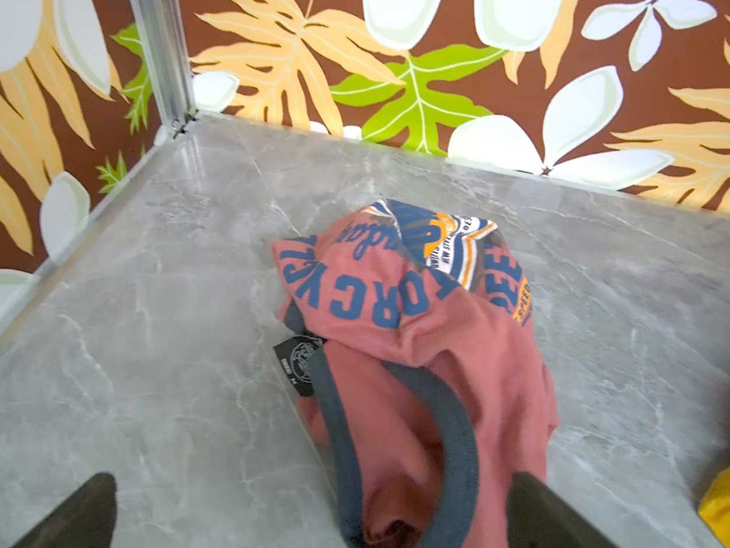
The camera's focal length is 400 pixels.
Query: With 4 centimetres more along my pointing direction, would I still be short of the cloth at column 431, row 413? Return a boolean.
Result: true
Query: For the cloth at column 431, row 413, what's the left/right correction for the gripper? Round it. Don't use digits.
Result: right: seven centimetres
